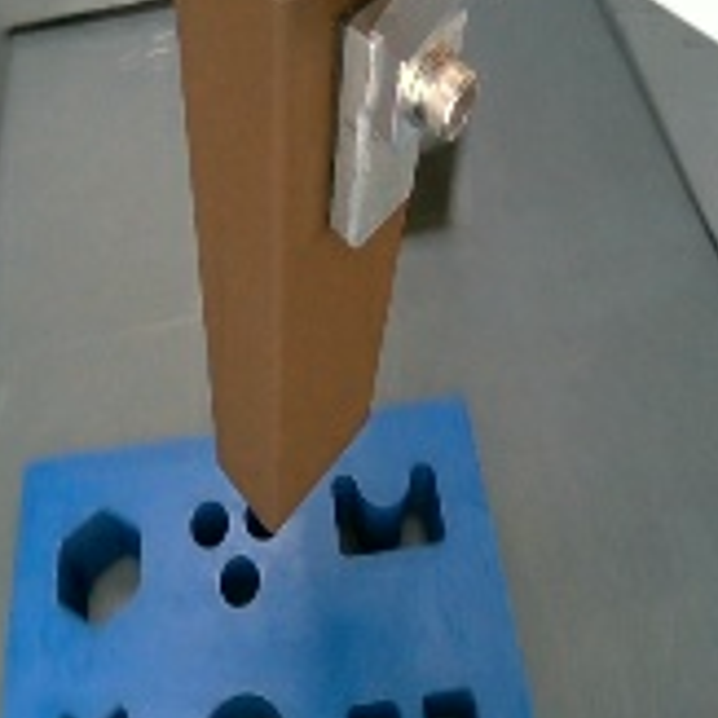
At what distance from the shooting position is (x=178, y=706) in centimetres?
30.1

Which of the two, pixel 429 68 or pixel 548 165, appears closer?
pixel 429 68

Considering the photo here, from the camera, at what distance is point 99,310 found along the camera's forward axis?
0.44 meters

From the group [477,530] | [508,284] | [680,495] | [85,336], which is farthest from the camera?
[508,284]

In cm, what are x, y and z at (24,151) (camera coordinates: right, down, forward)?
(-25.6, -11.9, 49.7)

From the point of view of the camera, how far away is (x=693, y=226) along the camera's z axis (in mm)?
485

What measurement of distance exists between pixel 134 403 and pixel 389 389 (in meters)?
0.16

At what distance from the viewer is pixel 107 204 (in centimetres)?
47.8

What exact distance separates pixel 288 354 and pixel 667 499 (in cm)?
30.5

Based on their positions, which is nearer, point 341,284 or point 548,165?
point 341,284

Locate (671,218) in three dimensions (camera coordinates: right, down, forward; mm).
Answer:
(210, -72, 487)

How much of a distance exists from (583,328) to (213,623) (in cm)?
26.7

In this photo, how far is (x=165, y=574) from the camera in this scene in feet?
1.06

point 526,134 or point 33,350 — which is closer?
point 33,350

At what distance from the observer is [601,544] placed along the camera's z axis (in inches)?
15.50

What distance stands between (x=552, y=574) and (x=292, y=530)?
0.14 metres

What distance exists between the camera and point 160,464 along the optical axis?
0.35 m

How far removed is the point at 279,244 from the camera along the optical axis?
5.65 inches

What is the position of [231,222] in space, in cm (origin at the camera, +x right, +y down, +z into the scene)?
(-2.8, -2.2, 14.8)

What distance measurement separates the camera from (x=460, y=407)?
0.37 metres

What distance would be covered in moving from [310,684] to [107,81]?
39.7 cm

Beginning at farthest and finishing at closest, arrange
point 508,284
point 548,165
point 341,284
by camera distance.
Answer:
point 548,165
point 508,284
point 341,284

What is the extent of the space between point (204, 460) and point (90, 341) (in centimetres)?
13.5
